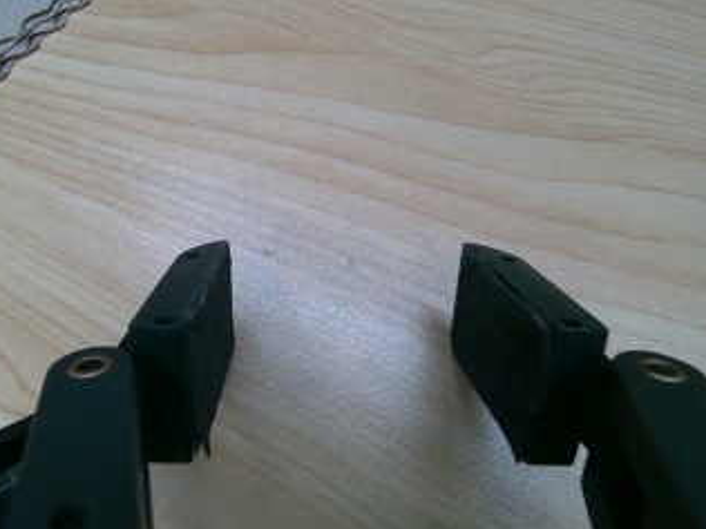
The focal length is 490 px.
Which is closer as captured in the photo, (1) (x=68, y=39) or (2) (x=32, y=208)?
(2) (x=32, y=208)

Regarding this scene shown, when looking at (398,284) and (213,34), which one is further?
(213,34)

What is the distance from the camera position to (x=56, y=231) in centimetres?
11.6

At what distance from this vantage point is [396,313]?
0.371 ft

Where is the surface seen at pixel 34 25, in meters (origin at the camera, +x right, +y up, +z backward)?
(-0.107, 0.081, -0.153)

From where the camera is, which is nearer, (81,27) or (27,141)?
(27,141)

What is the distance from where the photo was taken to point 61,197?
121 millimetres

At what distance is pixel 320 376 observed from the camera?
0.104 meters

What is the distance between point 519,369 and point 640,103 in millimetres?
119

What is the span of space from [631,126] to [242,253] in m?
0.120

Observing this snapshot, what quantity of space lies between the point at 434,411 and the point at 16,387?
88 millimetres

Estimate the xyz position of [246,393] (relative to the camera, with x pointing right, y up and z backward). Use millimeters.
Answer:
(-22, -27, -101)

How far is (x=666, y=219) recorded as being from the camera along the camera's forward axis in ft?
0.438

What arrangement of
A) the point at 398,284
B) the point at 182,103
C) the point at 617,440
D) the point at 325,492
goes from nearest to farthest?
the point at 617,440
the point at 325,492
the point at 398,284
the point at 182,103

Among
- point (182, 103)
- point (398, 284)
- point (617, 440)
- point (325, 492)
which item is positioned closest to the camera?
point (617, 440)

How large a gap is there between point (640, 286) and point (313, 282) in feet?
0.256

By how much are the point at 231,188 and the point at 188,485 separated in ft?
0.238

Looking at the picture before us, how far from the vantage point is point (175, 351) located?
0.065 m

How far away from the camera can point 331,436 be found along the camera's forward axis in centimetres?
9.8

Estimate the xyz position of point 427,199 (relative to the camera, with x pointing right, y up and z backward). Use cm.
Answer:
(1.9, 1.7, -13.0)

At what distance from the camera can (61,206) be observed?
11.9 cm

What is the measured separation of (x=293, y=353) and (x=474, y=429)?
0.040 meters

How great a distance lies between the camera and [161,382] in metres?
0.066
